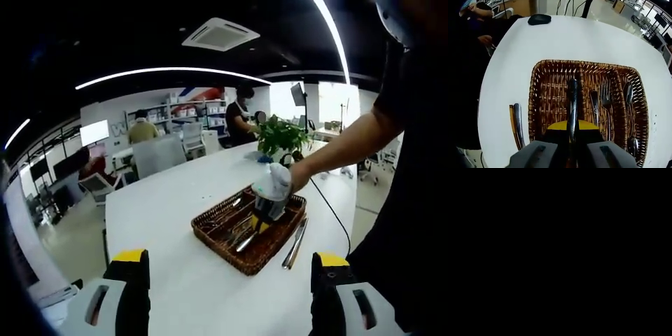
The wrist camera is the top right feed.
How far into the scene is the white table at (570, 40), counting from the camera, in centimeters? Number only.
25.2
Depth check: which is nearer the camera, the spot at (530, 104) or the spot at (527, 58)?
spot at (530, 104)
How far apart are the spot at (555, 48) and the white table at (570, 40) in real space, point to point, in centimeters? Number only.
6.2
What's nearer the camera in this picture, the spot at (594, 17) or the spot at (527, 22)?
spot at (527, 22)
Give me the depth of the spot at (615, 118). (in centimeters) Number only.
15.1
